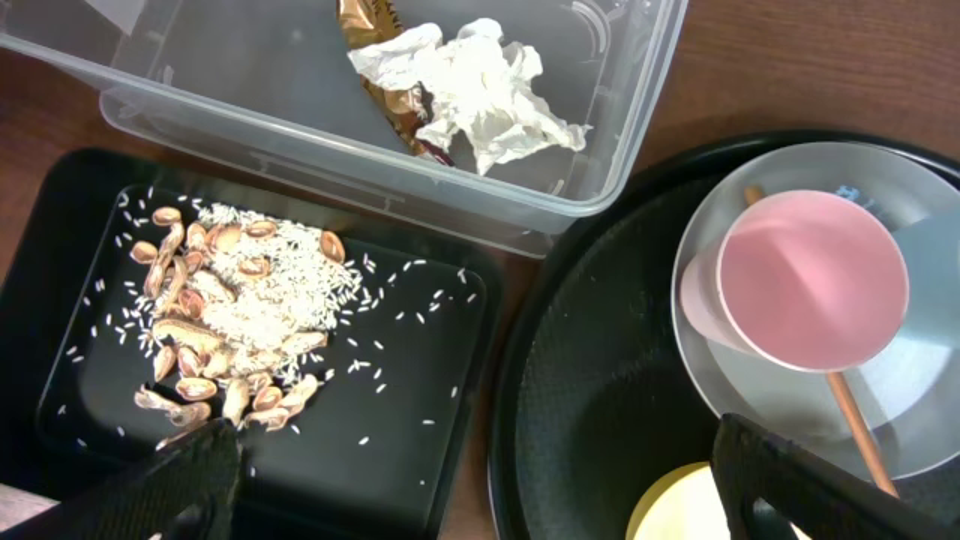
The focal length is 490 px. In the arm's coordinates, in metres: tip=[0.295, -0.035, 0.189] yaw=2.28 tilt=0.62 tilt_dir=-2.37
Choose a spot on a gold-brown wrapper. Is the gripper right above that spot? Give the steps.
Gold-brown wrapper: pixel (401, 110)
Going straight down, the gripper lands at: (492, 384)
Gap right in the image ≈ -0.055 m
Gap up in the image ≈ 0.158 m
Image right, in the arm's axes = (cos(yaw), sin(yaw)) = (cos(2.28), sin(2.28)) = (-0.651, 0.759)
Image up, in the arm's axes = (-sin(yaw), cos(yaw)) = (-0.759, -0.651)
Move = gap right · image right + gap up · image up = -0.055 · (-0.651, 0.759) + 0.158 · (-0.759, -0.651) = (-0.084, -0.145) m
Goal = tip + move = (0.295, -0.035) + (-0.084, -0.145) = (0.211, -0.180) m
Distance to move = √((-0.084)² + (-0.145)²) = 0.168 m
Lined up (within 0.02 m)? 0.168 ≥ 0.02, so no
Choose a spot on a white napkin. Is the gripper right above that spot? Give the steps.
White napkin: pixel (474, 74)
Going straight down, the gripper lands at: (492, 384)
Gap right in the image ≈ -0.011 m
Gap up in the image ≈ 0.170 m
Image right, in the arm's axes = (cos(yaw), sin(yaw)) = (cos(2.28), sin(2.28)) = (-0.651, 0.759)
Image up, in the arm's axes = (-sin(yaw), cos(yaw)) = (-0.759, -0.651)
Move = gap right · image right + gap up · image up = -0.011 · (-0.651, 0.759) + 0.170 · (-0.759, -0.651) = (-0.122, -0.119) m
Goal = tip + move = (0.295, -0.035) + (-0.122, -0.119) = (0.173, -0.154) m
Distance to move = √((-0.122)² + (-0.119)²) = 0.170 m
Lined up (within 0.02 m)? 0.170 ≥ 0.02, so no
